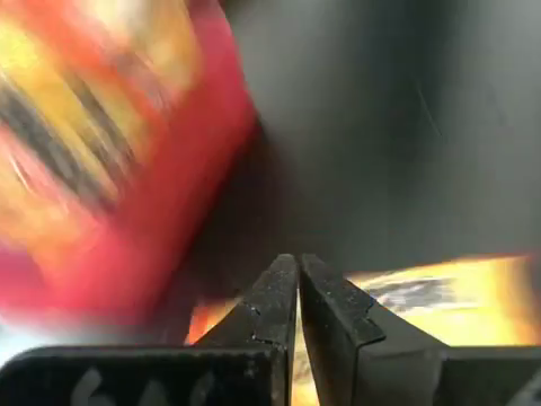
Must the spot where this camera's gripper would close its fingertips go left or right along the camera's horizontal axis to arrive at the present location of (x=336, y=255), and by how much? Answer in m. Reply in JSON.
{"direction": "right", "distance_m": 0.023}

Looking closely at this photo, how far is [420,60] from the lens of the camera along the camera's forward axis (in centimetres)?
21.4

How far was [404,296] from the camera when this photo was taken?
0.523 ft

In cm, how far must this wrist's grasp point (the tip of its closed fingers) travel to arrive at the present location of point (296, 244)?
7.7

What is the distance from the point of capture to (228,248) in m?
0.20

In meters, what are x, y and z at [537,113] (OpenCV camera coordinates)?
(0.130, -0.044, 0.178)

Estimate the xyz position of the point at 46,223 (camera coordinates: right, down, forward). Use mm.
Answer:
(-94, 9, 151)

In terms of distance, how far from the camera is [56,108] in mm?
139

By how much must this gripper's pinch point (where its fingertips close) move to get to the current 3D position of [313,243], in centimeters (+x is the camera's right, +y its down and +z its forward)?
(1.3, 0.0, 7.4)

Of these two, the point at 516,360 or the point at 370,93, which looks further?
the point at 370,93

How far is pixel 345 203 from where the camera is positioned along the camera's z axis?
7.40 inches

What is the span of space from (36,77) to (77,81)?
1.4 centimetres

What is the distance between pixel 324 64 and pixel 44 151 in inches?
6.71

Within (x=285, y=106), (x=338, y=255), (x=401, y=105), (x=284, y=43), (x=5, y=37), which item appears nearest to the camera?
(x=5, y=37)

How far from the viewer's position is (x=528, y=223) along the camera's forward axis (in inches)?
6.20

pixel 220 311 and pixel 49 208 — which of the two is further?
pixel 220 311

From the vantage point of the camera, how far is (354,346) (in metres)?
0.06

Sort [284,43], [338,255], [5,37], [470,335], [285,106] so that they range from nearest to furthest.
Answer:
1. [5,37]
2. [470,335]
3. [338,255]
4. [285,106]
5. [284,43]

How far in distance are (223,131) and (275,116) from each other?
40 mm

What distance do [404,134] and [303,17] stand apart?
0.13m

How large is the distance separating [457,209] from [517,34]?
113 mm

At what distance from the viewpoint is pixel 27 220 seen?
149 mm

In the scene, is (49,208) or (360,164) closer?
(49,208)

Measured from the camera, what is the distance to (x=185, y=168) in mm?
187

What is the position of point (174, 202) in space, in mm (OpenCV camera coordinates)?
(-49, 0, 187)

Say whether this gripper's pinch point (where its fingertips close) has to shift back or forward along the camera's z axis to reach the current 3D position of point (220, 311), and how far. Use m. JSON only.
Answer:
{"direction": "forward", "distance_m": 0.073}

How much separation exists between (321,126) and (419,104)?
0.179 feet
